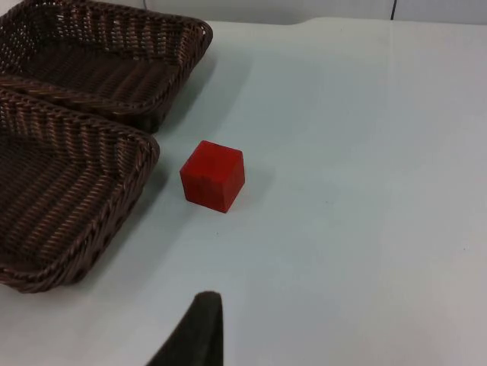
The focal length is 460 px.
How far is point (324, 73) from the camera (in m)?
0.63
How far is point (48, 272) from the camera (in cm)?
38.0
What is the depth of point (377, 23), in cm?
70.5
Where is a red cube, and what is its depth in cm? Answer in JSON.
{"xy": [211, 173], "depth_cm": 46.1}
